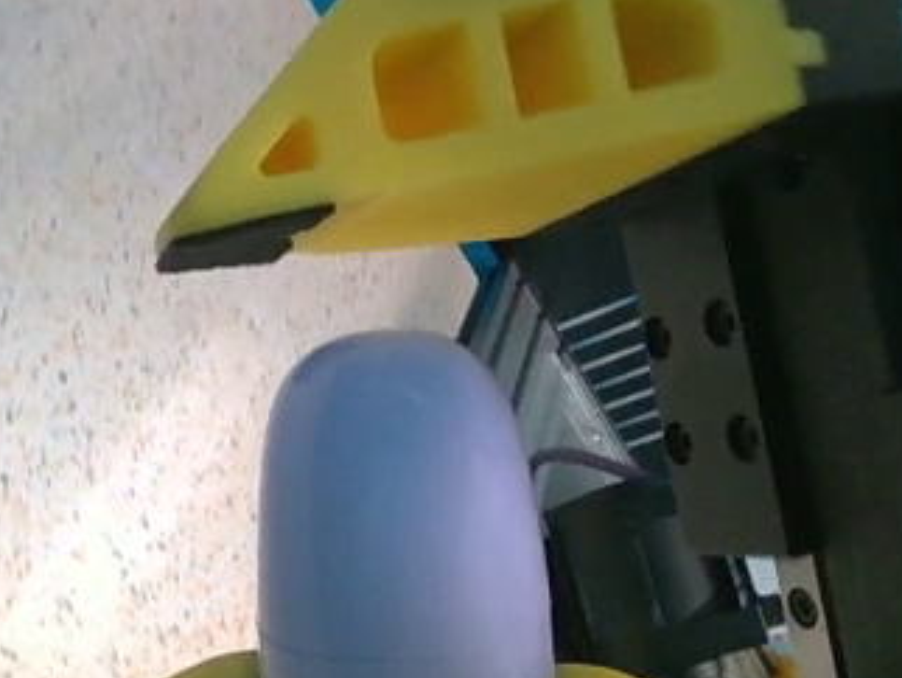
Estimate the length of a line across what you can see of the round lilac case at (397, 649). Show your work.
Actual span ≈ 1.9 cm
Opposite edges: (260, 660), (550, 637)
Apparent span = √((550 − 260)² + (660 − 637)²) = 291 px
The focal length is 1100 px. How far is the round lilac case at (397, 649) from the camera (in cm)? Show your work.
Distance from the camera = focal length × actual span ÷ apparent span = 1100 × 1.9 ÷ 291 = 7.2 cm
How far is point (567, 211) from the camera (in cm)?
14.0
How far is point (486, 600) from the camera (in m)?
0.07
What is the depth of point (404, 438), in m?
0.07
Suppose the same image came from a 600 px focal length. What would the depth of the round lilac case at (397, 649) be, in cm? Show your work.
Distance from the camera = focal length × actual span ÷ apparent span = 600 × 1.9 ÷ 291 = 3.9 cm
